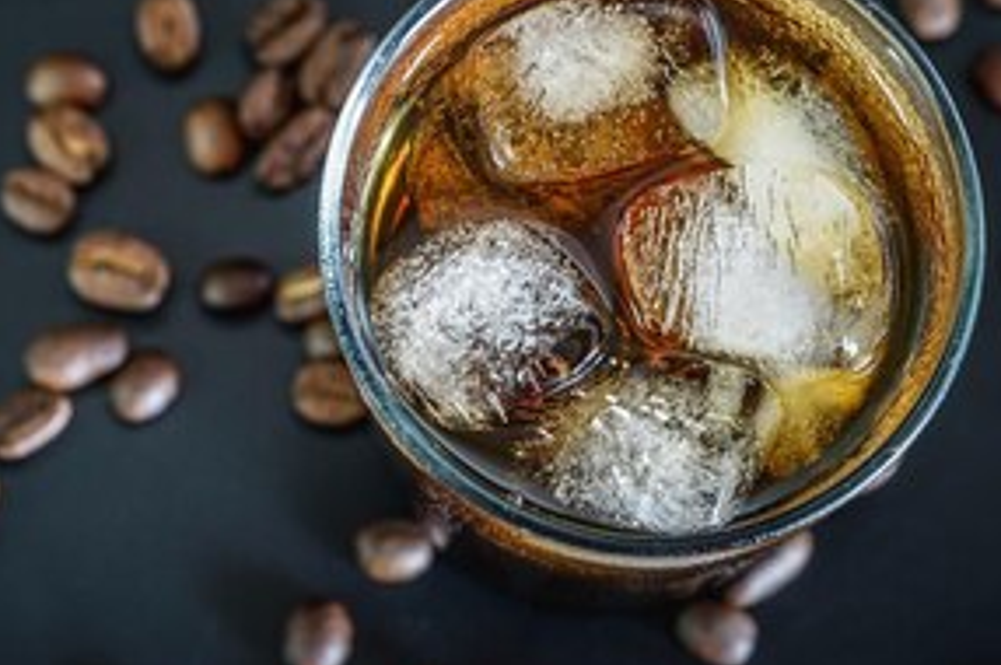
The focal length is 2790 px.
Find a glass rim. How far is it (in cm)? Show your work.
Pixel: (470, 474)
Opposite edges: (330, 166), (946, 383)
Apparent size = sqrt((946 - 330)^2 + (383 - 166)^2) = 653 px
Physical size ≈ 7.2 cm
Distance = focal length * physical size / apparent size = 2790 * 7.2 / 653 = 30.8 cm
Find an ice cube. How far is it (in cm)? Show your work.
Pixel: (488, 323)
Opposite edges: (376, 330), (603, 316)
Apparent size = sqrt((603 - 376)^2 + (330 - 316)^2) = 227 px
Physical size ≈ 2.6 cm
Distance = focal length * physical size / apparent size = 2790 * 2.6 / 227 = 32.0 cm
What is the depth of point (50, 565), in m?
0.38
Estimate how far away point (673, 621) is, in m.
0.38
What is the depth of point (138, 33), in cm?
39.0
